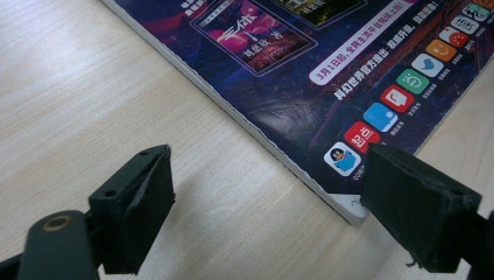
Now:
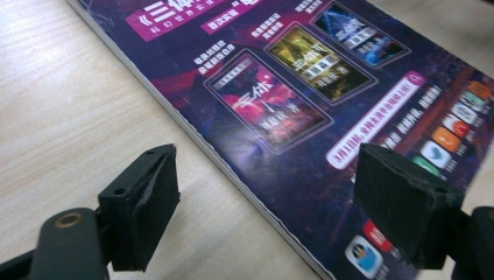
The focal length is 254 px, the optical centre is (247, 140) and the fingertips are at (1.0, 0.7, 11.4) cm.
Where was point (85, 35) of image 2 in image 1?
out of view
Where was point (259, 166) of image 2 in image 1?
[240, 86]
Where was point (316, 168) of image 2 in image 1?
[297, 86]
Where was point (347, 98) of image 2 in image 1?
[333, 21]
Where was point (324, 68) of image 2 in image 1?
out of view
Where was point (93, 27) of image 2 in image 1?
out of view
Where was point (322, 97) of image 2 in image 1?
[306, 23]
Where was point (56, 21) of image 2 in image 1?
out of view
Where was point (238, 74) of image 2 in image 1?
[222, 11]
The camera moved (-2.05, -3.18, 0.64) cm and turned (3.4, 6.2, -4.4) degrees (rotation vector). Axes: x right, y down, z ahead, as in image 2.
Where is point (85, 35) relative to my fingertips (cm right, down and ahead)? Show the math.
Same point in image 1: out of view, so can't triangulate
Depth ~ 15.8 cm
Right of the camera = (x - centre x) * depth / focal length = (85 - 247) * 15.8 / 254 = -10.1 cm
Down from the camera = (y - centre y) * depth / focal length = (35 - 140) * 15.8 / 254 = -6.5 cm
From the fingertips = (right, down, depth) - fingertips = (-10.1, -6.5, 15.8) - (1.0, 0.7, 11.4) = (-11.1, -7.2, 4.4) cm
Between the fingers? no
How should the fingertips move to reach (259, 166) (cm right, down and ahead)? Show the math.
Same point in image 1: (240, 86)
Lens distortion: small
Corrected for the turn = (240, 86) rotated by (-3.4, -6.2, 4.4) degrees = (216, 100)
Disparity in y = 100 - 166 = -66 px
Pixels from centre = 100 - 140 = -40 px
Depth = (focal length * move down - pixels from centre * move ahead) / disparity = (254 * (-3.18) - (-40) * 0.64) / (-66) = (-807.72 - (-25.6)) / (-66) = -782.12 / (-66) = 11.9 cm
Right of the camera = (x - centre x) * depth / focal length = (259 - 247) * 11.9 / 254 = 0.6 cm
Down from the camera = (y - centre y) * depth / focal length = (166 - 140) * 11.9 / 254 = 1.2 cm
From the fingertips = (right, down, depth) - fingertips = (0.6, 1.2, 11.9) - (1.0, 0.7, 11.4) = (-0.4, 0.5, 0.5) cm
Between the fingers? yes
